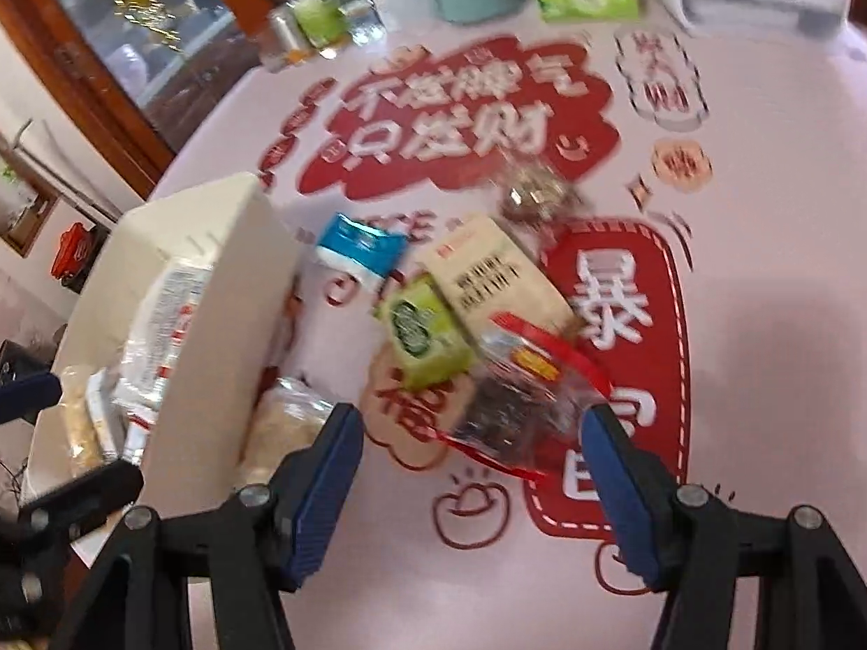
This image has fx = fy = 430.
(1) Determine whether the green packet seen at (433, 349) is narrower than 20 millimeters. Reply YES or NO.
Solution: NO.
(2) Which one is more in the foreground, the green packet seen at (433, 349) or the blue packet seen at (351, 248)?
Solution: The green packet is closer.
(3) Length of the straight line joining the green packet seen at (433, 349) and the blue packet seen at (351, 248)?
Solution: Around 11.2 centimeters, point to point.
